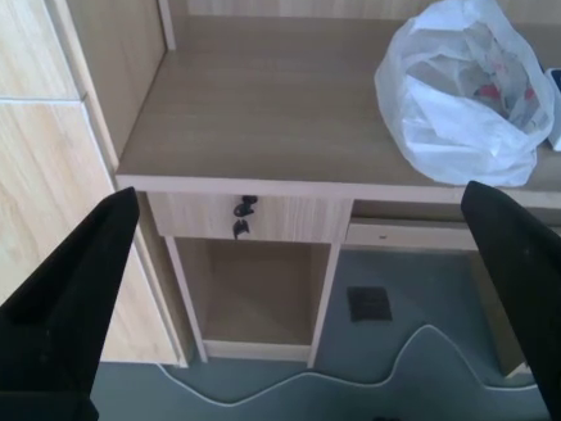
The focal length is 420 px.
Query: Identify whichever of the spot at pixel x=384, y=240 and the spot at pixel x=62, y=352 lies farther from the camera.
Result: the spot at pixel x=384, y=240
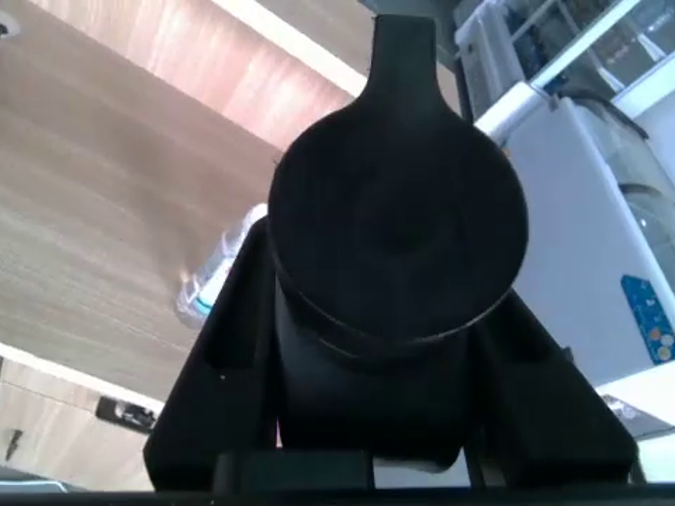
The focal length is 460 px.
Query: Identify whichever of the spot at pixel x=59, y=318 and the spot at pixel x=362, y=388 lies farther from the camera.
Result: the spot at pixel x=59, y=318
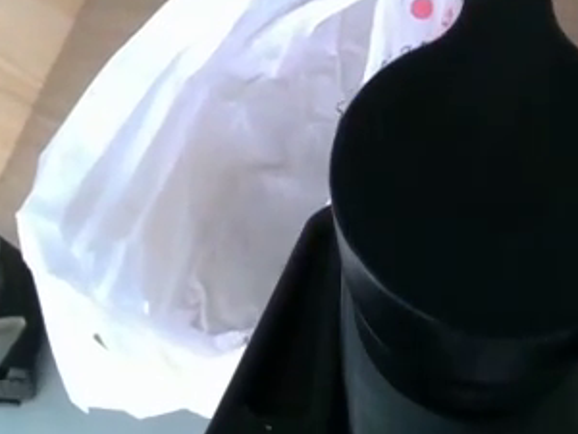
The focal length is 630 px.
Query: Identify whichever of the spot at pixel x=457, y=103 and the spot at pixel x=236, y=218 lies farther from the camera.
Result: the spot at pixel x=236, y=218
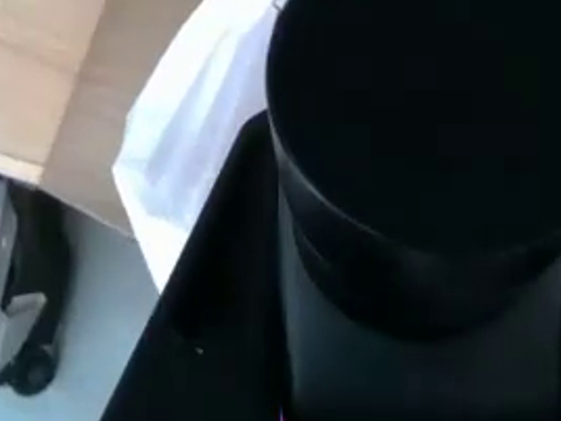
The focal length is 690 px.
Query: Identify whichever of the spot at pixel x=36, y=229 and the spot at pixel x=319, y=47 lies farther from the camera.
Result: the spot at pixel x=36, y=229
